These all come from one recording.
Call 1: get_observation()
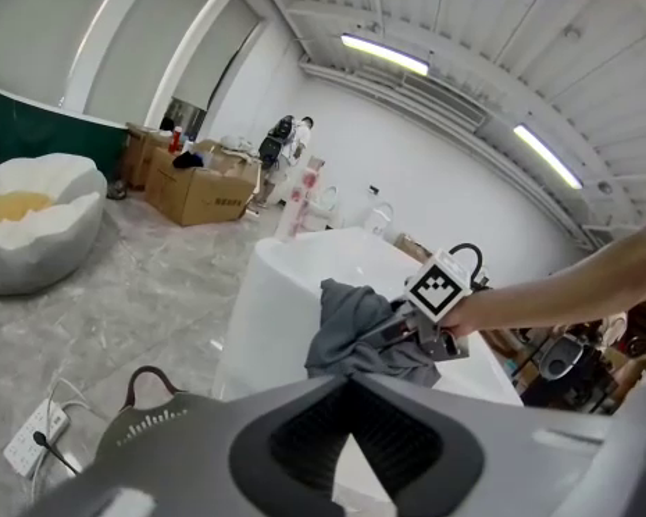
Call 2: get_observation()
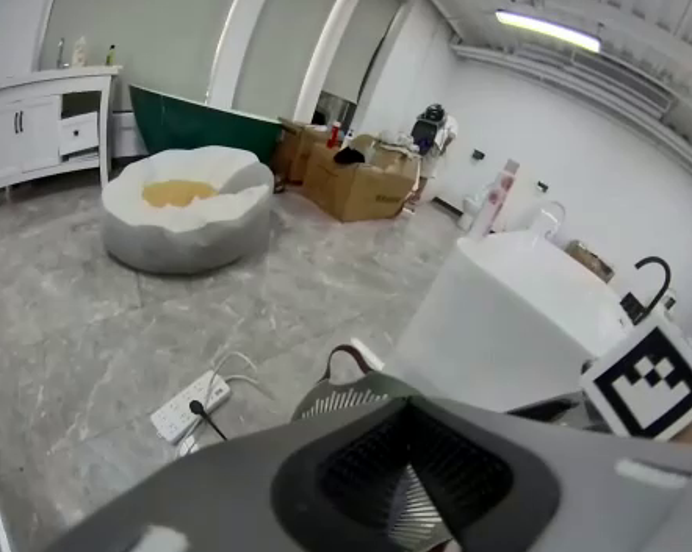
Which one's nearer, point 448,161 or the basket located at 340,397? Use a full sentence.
Of point 448,161 and the basket located at 340,397, the camera is closer to the basket located at 340,397.

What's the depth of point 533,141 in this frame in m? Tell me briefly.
Point 533,141 appears at a camera distance of 2.40 m.

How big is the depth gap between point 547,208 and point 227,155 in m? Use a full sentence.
Point 547,208 sits deeper in the scene than point 227,155, by 1.17 m.

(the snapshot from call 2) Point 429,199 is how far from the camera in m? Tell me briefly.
The distance from the camera to point 429,199 is 3.54 m.

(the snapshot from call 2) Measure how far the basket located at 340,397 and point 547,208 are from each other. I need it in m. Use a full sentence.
The distance separating the basket located at 340,397 and point 547,208 is roughly 3.61 m.

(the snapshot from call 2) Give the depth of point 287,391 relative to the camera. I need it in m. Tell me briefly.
Point 287,391 has a depth from the camera of 0.67 m.

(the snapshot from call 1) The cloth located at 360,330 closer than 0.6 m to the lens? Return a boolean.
true

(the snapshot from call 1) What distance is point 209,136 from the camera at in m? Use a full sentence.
By my estimate, point 209,136 is 2.50 m from the camera.

